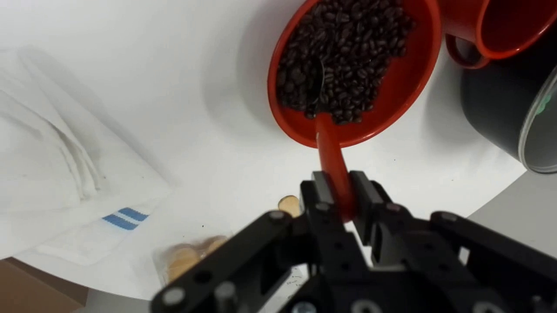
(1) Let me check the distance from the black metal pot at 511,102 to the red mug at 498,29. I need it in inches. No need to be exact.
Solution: 3 in.
